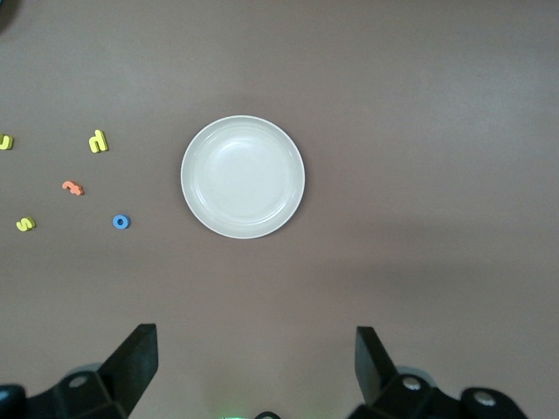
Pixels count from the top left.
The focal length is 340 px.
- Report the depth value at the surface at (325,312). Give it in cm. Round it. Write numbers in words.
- Sixty-two centimetres
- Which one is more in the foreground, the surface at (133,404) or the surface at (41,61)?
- The surface at (133,404)
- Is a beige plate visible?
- Yep
